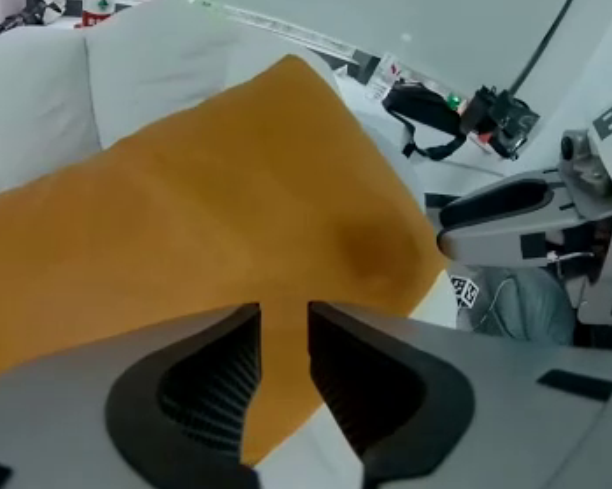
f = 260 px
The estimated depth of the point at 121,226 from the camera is 17.4 cm.
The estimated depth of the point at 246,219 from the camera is 21.5 cm.
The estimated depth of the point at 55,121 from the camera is 23.3 cm.
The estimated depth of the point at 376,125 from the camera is 70.6 cm.
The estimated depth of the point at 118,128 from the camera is 30.2 cm.
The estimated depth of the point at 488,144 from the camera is 104.4 cm.
